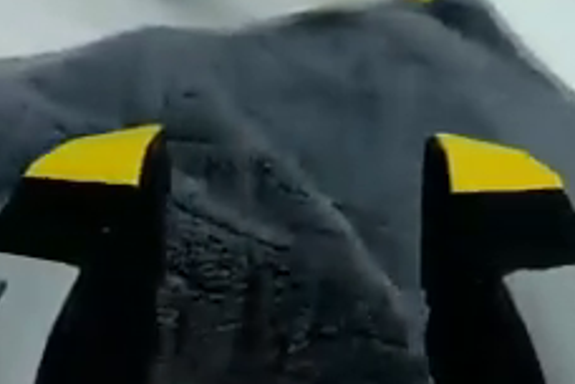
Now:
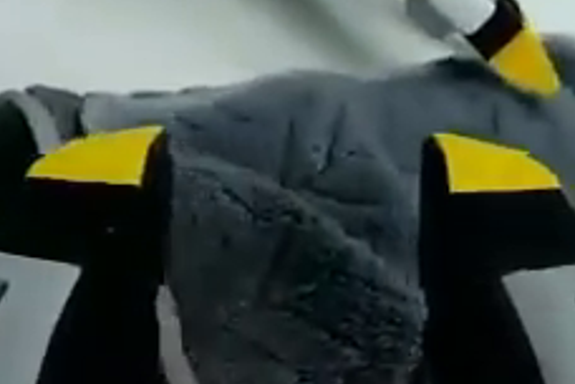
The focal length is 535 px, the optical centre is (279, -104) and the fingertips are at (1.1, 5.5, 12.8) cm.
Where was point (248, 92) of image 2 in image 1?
[99, 51]
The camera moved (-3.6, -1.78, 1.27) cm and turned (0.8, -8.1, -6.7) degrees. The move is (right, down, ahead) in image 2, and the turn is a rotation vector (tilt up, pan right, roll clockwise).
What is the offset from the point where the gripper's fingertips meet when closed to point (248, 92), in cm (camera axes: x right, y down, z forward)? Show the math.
Same point in image 1: (99, 51)
Lens distortion: too large to triangulate
Depth by eye ≈ 18.3 cm
Right of the camera ≈ -1.1 cm
Down from the camera ≈ 7.0 cm
From the fingertips = (right, down, depth) - fingertips = (-1.1, 7.0, 18.3) - (1.1, 5.5, 12.8) = (-2.2, 1.5, 5.5) cm
Between the fingers? no
